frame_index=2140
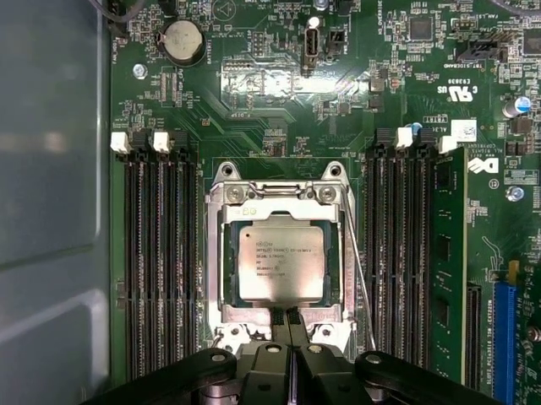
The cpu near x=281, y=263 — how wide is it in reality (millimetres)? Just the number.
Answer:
43
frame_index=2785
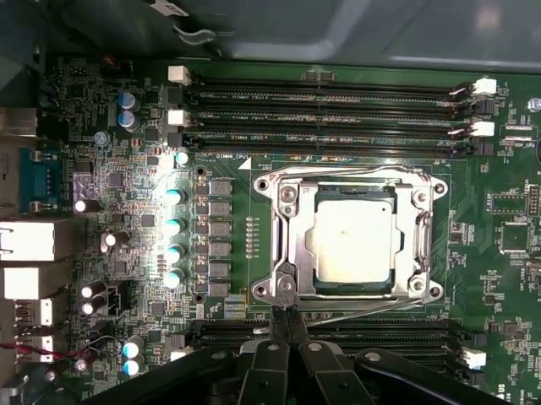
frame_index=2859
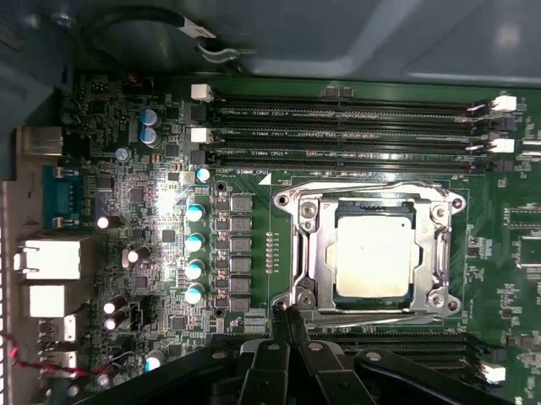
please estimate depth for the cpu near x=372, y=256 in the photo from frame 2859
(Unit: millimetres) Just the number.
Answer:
173
